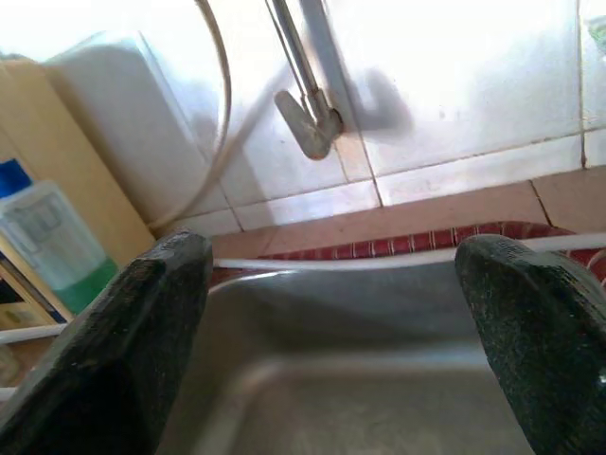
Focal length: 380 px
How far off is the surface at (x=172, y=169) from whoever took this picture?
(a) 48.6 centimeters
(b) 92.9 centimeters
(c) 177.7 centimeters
a
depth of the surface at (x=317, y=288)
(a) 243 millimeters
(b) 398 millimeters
b
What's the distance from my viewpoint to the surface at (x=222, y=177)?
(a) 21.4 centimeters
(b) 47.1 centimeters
b
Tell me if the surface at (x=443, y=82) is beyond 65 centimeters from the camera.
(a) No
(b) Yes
a
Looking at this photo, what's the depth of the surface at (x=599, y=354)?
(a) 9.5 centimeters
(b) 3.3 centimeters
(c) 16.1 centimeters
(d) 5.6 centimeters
d
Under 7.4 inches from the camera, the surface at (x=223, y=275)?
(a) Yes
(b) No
b
